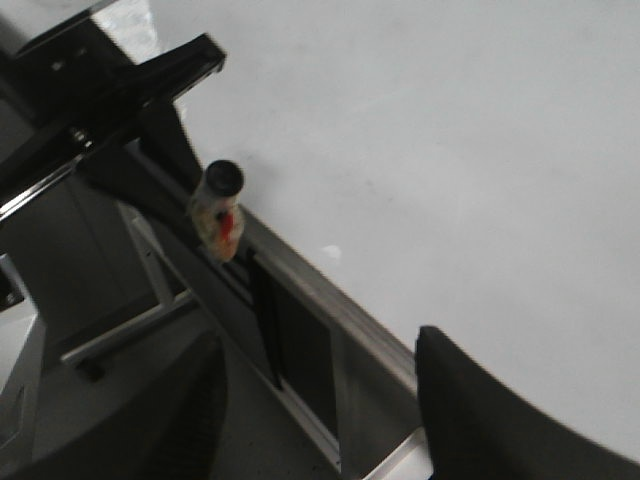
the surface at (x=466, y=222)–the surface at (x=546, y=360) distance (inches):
3.3
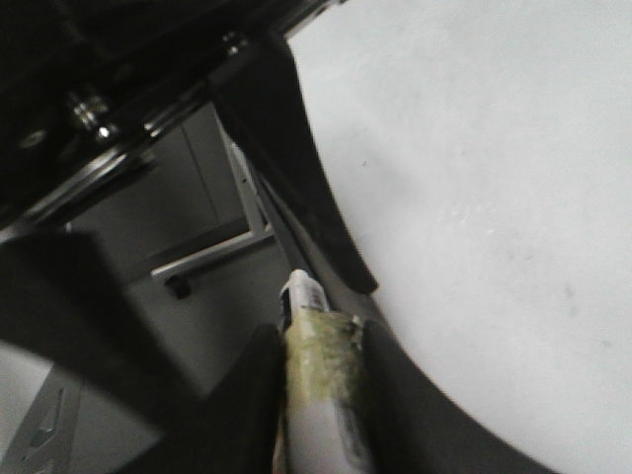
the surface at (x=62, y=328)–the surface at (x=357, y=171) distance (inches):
7.2
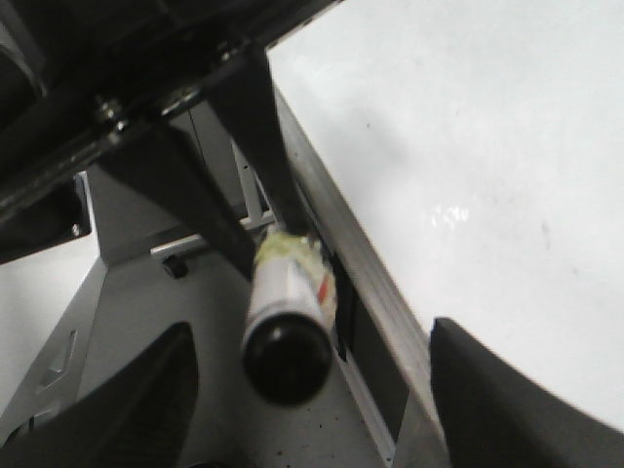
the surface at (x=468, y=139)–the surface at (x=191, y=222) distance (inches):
5.8
